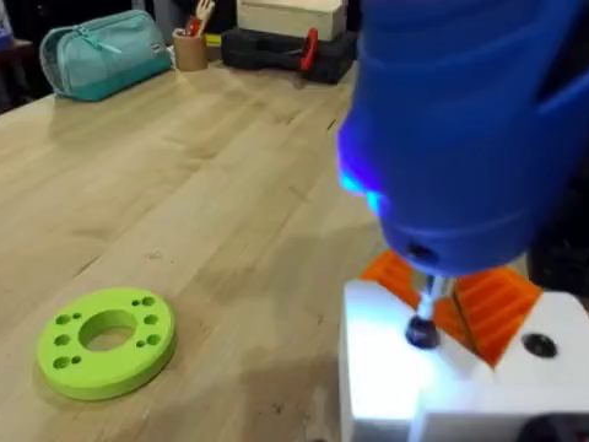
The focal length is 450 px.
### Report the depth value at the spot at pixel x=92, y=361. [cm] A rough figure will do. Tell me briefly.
32 centimetres from the camera.

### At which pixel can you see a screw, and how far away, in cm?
x=422, y=332, 9 centimetres

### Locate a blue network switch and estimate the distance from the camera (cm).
The camera can't see the blue network switch from here.

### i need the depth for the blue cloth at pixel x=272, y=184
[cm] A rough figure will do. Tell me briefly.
I don't see any blue cloth in this image.

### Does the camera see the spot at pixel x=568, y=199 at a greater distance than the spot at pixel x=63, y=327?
Yes.

